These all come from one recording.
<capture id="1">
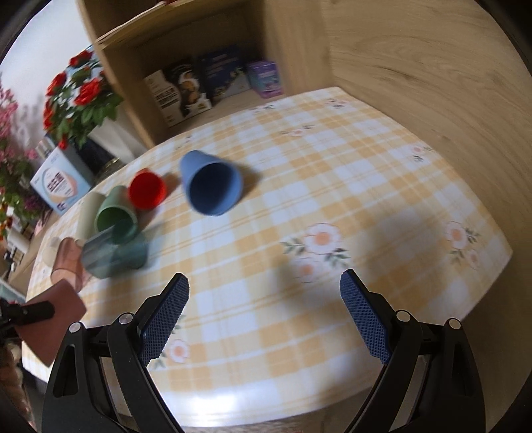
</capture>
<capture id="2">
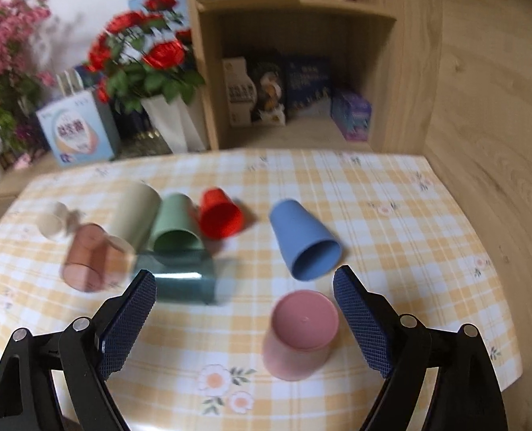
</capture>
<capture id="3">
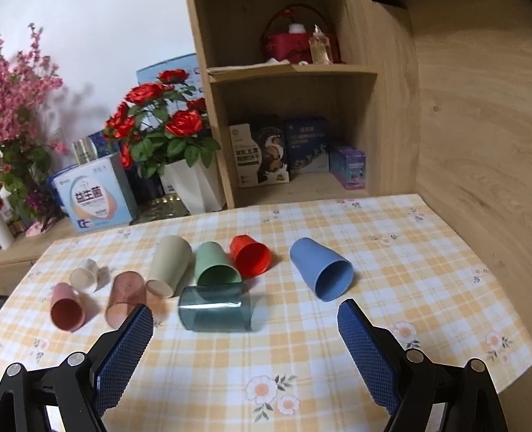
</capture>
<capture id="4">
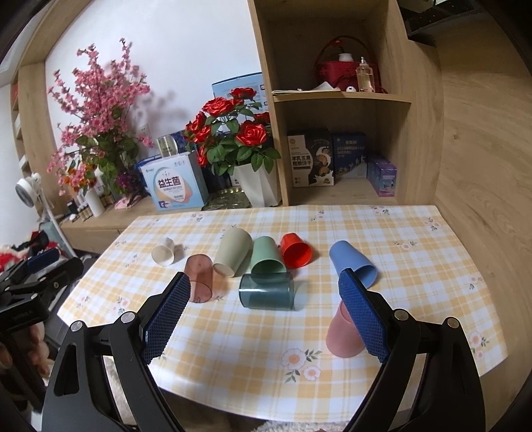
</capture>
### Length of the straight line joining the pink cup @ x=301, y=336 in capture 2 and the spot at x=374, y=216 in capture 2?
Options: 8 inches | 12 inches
12 inches

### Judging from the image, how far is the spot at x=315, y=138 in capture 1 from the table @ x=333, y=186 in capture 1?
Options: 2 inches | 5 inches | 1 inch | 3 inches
5 inches

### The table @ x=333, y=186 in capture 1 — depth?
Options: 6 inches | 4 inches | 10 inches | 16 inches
10 inches

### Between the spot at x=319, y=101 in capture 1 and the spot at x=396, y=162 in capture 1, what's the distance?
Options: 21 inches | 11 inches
11 inches

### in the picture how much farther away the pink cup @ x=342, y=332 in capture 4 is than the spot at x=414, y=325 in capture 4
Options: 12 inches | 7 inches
7 inches

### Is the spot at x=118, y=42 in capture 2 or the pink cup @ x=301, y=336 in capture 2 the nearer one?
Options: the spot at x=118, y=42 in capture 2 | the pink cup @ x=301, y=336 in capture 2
the pink cup @ x=301, y=336 in capture 2

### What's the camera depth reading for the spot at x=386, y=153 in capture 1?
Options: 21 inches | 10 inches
10 inches

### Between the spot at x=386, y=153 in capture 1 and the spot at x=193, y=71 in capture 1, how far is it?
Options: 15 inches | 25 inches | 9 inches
25 inches

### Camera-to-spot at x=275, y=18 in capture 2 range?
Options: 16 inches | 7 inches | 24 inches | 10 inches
24 inches

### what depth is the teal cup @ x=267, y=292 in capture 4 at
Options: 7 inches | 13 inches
13 inches

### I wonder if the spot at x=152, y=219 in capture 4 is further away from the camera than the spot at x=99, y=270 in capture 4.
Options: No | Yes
Yes

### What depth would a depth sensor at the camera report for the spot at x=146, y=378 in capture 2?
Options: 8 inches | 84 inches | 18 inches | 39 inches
8 inches

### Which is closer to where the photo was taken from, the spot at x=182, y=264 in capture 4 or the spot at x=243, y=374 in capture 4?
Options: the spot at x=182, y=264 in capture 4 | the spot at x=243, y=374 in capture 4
the spot at x=243, y=374 in capture 4

